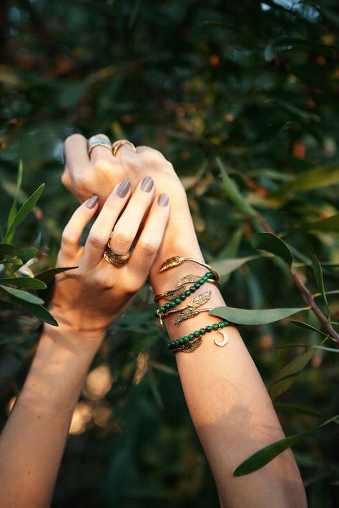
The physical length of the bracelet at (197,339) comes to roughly 5.9cm.
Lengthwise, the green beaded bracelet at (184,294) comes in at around 6.7cm.
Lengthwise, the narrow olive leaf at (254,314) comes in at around 8.5cm.
